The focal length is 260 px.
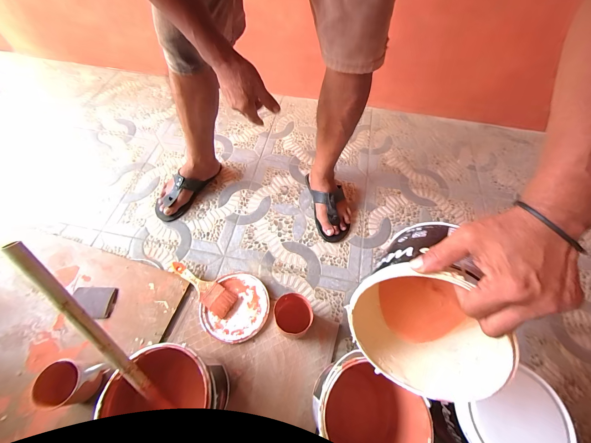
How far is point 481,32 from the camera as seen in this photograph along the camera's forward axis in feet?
2.787

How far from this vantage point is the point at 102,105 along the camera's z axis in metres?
1.072

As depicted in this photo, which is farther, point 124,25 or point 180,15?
point 124,25

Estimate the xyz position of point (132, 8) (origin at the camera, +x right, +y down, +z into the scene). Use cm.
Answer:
(-68.0, -89.0, 106.6)

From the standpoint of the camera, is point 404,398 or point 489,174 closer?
point 404,398

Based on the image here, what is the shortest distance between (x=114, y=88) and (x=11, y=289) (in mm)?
898

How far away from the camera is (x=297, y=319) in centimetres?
55.7

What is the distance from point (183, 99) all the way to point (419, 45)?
84.1 centimetres

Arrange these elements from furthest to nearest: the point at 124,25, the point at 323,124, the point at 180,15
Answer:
the point at 124,25, the point at 323,124, the point at 180,15

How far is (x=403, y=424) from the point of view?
1.597 feet

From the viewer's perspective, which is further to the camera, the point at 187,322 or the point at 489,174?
the point at 489,174

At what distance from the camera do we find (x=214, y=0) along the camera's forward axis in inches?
17.82

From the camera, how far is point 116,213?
82.4 centimetres

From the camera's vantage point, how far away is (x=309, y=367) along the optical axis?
615 mm

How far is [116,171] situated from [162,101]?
0.373 m

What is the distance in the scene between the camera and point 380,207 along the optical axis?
851 millimetres

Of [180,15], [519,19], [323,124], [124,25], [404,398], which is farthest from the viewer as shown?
[124,25]

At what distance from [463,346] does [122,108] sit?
4.493ft

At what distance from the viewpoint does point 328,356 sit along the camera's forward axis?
2.058ft

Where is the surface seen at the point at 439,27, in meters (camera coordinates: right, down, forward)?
(0.488, -0.658, 0.866)

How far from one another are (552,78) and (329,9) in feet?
2.849

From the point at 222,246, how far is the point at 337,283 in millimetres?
354

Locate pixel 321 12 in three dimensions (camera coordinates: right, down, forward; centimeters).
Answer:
(4.6, -36.7, 44.7)
